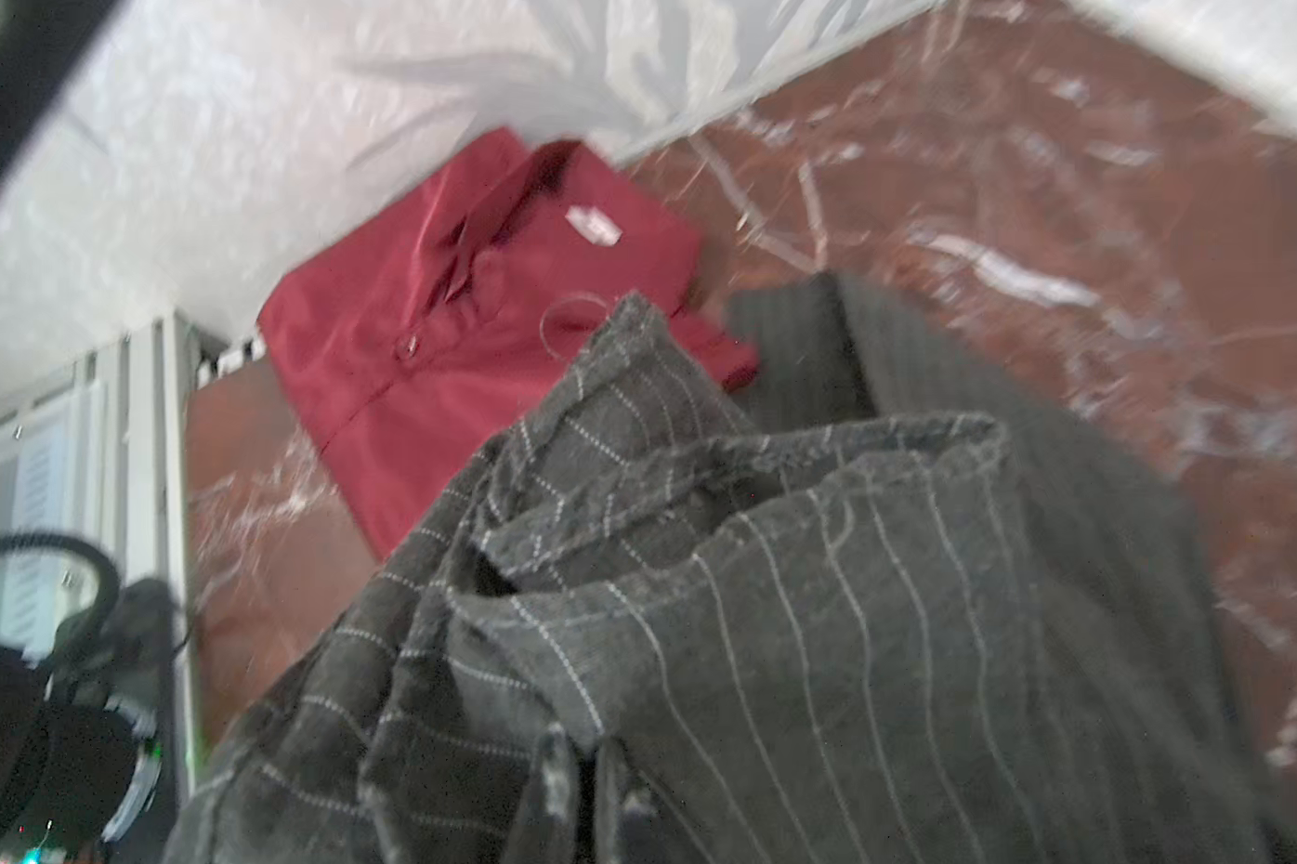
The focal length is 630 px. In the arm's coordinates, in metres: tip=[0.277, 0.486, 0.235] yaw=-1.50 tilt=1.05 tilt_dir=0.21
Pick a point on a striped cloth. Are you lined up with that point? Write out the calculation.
Striped cloth: at (557, 752)
Where the gripper would land if it went straight down: (685, 807)
Offset right in the picture: about 0.000 m
Offset up in the picture: about 0.001 m
Picture right, in the arm's axes = (cos(yaw), sin(yaw)) = (cos(-1.50), sin(-1.50)) = (0.071, -0.997)
Picture up, in the arm's axes = (-sin(yaw), cos(yaw)) = (0.997, 0.071)
Move = offset right * picture right + offset up * picture up = 0.000 * (0.071, -0.997) + 0.001 * (0.997, 0.071) = (0.001, 0.000) m
New position = tip + move = (0.277, 0.486) + (0.001, 0.000) = (0.278, 0.486) m
Length of the move = sqrt(0.001^2 + 0.000^2) = 0.001 m
Lined up (within 0.02 m)? 0.001 < 0.02, so yes
